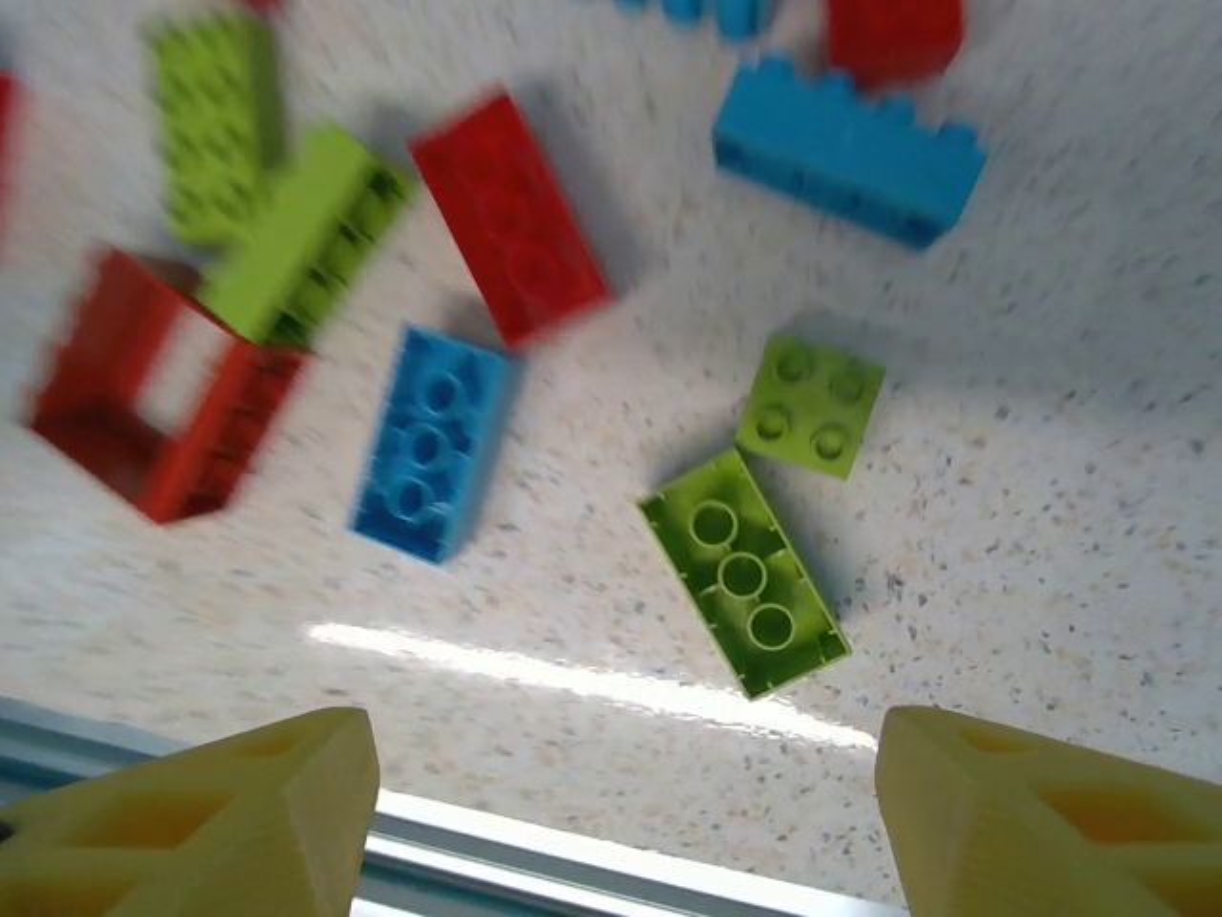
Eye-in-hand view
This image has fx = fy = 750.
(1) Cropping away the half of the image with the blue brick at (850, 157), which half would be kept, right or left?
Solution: left
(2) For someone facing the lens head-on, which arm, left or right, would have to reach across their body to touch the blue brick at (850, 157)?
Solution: right
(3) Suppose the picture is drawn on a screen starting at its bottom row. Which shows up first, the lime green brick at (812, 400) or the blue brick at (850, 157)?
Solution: the lime green brick
